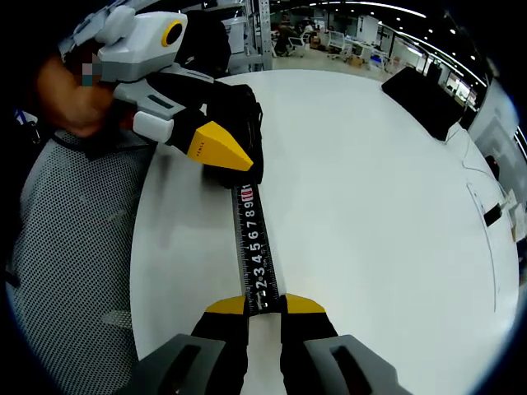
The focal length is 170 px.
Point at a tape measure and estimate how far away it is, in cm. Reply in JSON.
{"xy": [262, 296], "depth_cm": 10.5}
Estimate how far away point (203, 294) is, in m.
0.129
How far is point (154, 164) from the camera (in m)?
0.204
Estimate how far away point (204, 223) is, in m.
0.159
